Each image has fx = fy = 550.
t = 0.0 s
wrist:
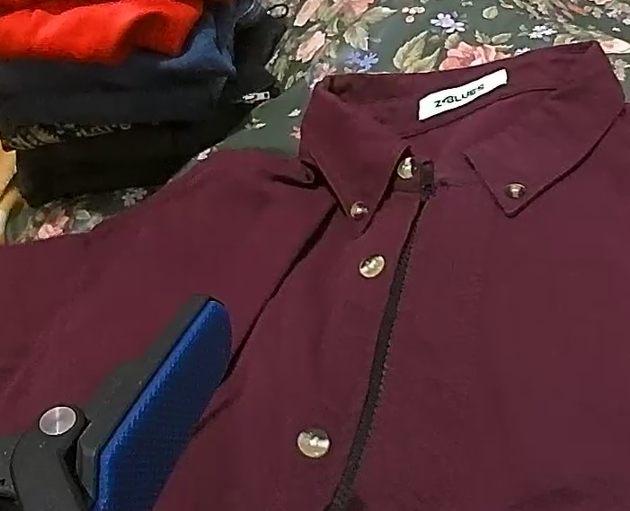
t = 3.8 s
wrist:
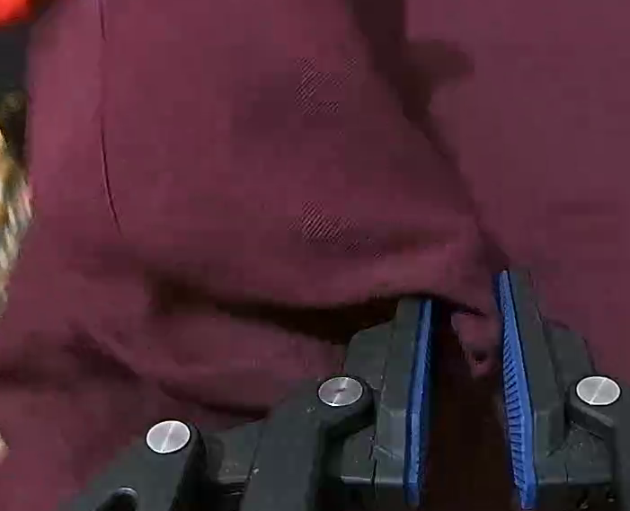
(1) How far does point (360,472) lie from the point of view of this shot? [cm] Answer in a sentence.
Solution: Point (360,472) sits about 7.2 cm away.
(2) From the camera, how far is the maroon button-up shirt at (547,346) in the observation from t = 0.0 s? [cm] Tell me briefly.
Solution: Around 19.1 cm.
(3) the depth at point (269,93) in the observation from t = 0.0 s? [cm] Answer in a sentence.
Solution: I'd say 44.6 cm.
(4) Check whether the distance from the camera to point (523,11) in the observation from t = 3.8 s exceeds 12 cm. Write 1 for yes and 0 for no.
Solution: 1
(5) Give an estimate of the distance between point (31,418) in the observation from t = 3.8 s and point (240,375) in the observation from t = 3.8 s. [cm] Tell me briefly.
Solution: About 8.9 cm apart.
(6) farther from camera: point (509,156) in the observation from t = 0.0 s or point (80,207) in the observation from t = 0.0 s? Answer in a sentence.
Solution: Point (80,207) in the observation from t = 0.0 s is farther.
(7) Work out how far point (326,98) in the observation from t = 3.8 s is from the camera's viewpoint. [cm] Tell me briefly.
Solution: Around 12.4 cm.
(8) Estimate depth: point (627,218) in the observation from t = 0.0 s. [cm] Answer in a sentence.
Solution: The camera is 22.5 cm from point (627,218) in the observation from t = 0.0 s.
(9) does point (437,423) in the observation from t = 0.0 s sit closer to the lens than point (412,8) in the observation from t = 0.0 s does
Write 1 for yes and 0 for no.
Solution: 1
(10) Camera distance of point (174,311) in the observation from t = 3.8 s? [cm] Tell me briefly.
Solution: Estimated at 14.5 cm.
